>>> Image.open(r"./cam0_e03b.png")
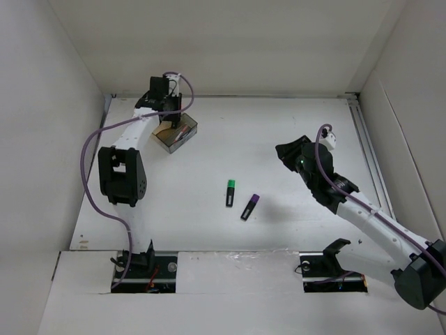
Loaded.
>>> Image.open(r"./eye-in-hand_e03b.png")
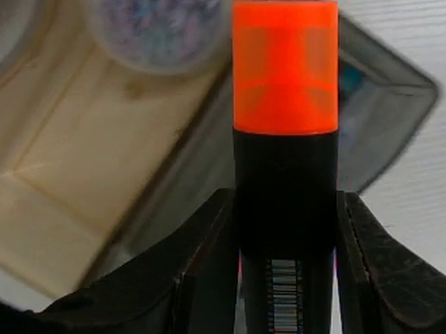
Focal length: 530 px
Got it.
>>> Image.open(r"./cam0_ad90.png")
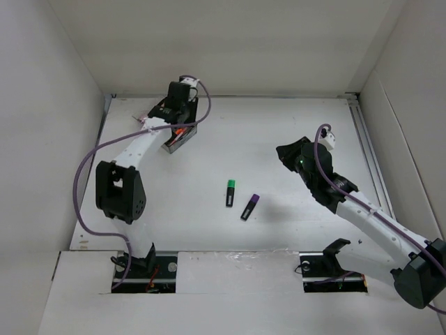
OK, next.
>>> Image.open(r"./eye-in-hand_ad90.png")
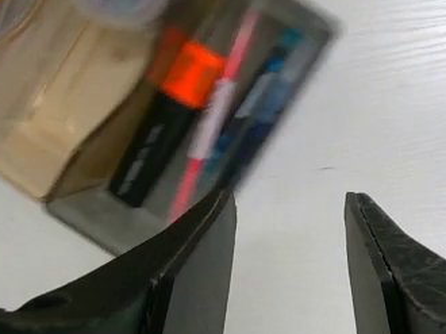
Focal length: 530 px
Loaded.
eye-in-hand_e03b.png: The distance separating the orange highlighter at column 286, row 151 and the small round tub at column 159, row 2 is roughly twelve centimetres.
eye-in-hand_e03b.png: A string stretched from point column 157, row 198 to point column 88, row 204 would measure four centimetres.
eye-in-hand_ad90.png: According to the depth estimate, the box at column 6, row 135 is thirty-four centimetres from the camera.
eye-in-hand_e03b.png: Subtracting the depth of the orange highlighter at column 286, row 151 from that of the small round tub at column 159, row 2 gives nine centimetres.
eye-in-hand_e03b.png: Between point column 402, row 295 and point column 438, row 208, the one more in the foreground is point column 402, row 295.
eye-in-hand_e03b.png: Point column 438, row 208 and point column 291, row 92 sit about eighteen centimetres from each other.
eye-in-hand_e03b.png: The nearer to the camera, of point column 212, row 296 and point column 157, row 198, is point column 212, row 296.
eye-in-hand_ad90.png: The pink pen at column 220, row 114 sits thirty-two centimetres from the camera.
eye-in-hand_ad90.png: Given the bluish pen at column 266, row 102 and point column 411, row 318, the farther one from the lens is the bluish pen at column 266, row 102.
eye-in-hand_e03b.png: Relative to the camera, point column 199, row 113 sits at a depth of twenty-seven centimetres.
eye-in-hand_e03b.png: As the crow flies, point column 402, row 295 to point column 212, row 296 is three centimetres.
